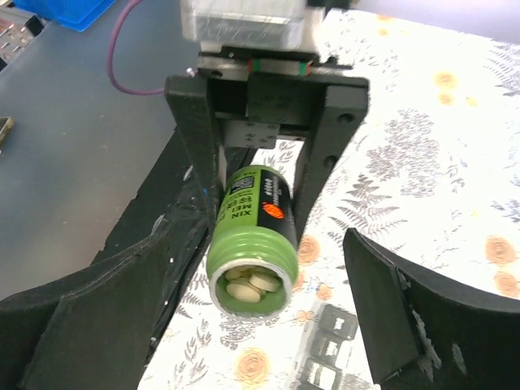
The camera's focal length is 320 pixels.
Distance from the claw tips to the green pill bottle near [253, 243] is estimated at 0.006 m.
